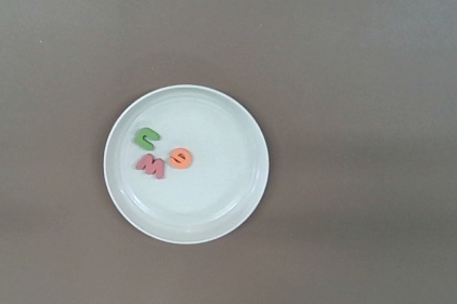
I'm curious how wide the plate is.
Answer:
19.9 centimetres
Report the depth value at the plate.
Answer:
54.1 centimetres
